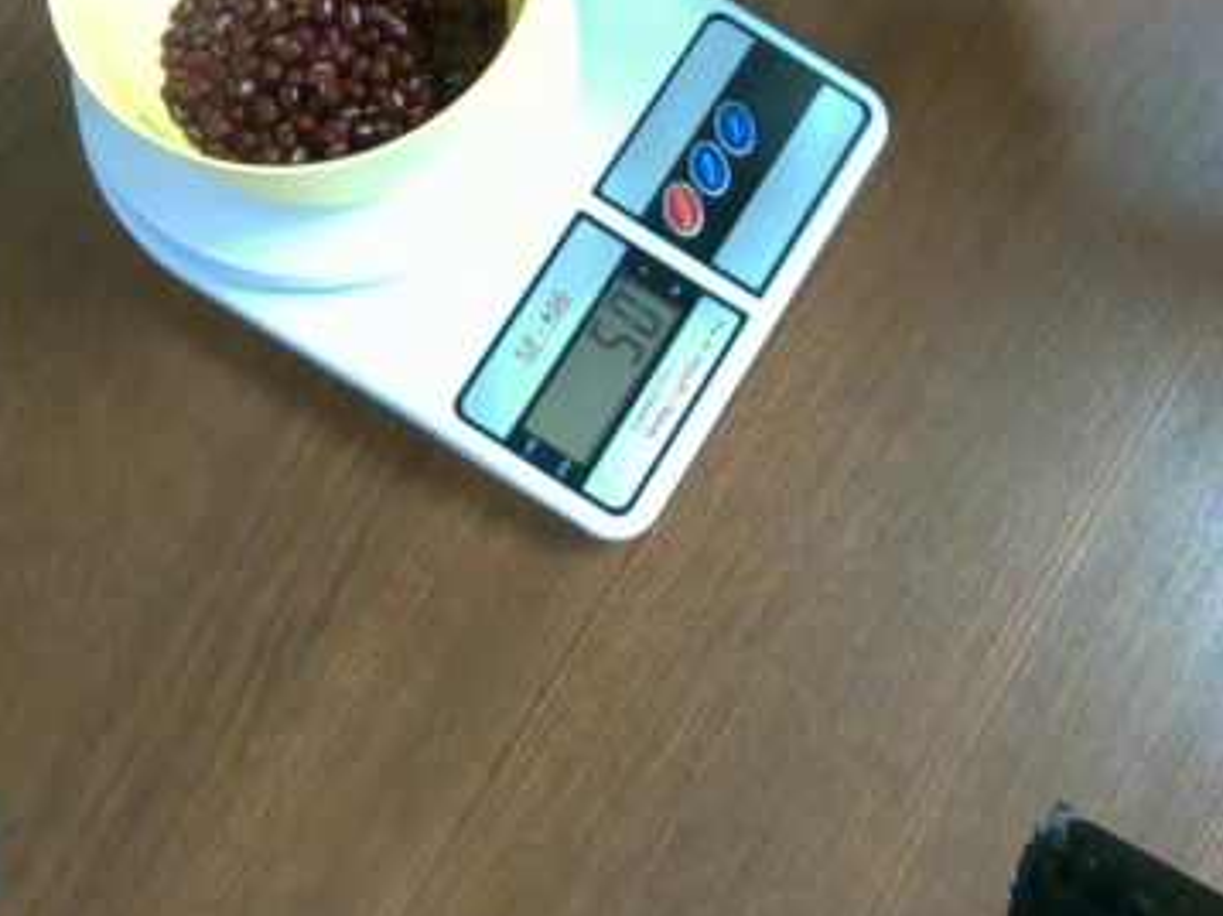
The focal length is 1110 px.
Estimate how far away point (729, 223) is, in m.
0.312
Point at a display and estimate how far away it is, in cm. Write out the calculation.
Location: (589, 391)
Endpoints: (553, 447), (651, 291)
Apparent size = sqrt((651 - 553)^2 + (447 - 291)^2) = 184 px
True size: about 5.2 cm
Depth = focal length * true size / apparent size = 1110 * 5.2 / 184 = 31.4 cm
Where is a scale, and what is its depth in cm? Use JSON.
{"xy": [541, 299], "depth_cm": 30.5}
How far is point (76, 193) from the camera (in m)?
0.344
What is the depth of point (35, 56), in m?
0.355
